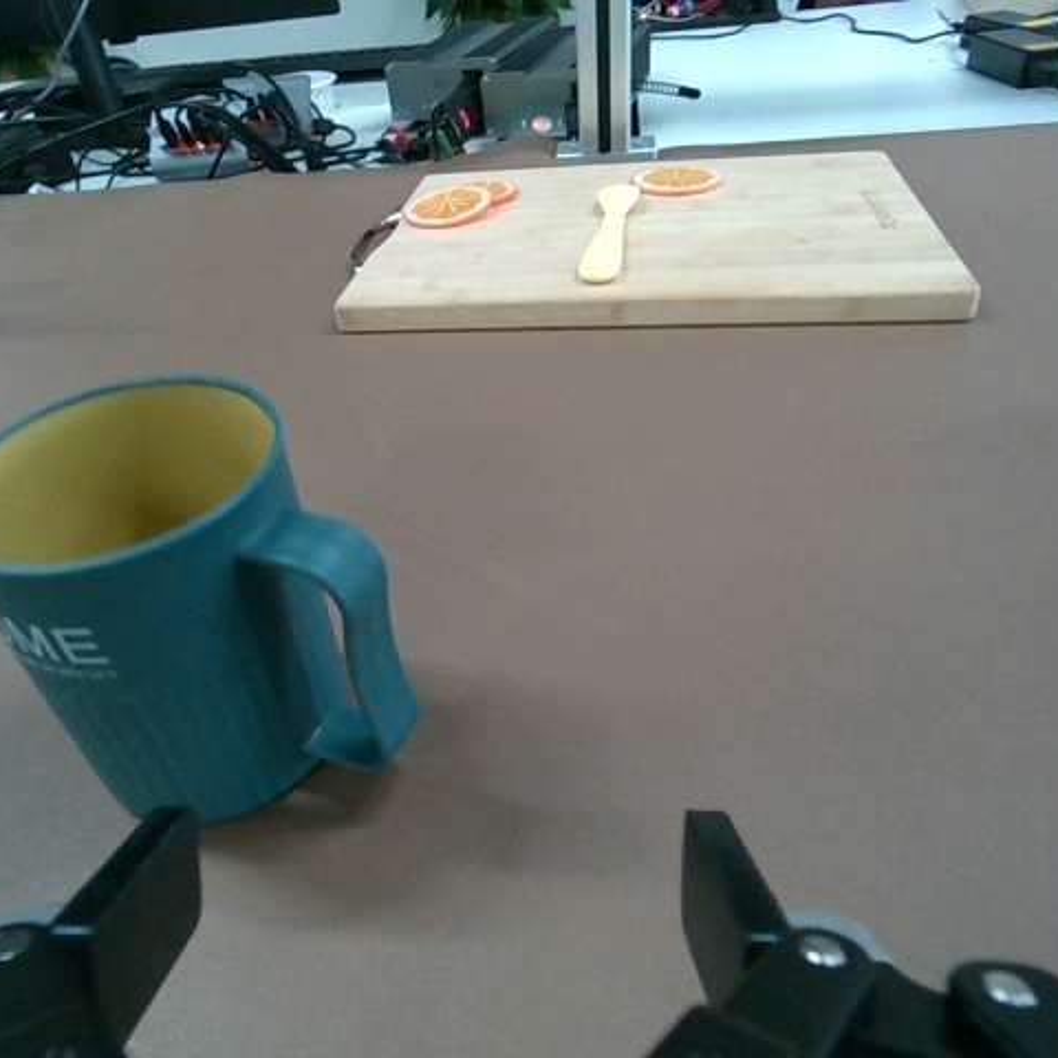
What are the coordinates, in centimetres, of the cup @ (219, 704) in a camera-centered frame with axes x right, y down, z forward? (-6.7, 4.0, 20.8)
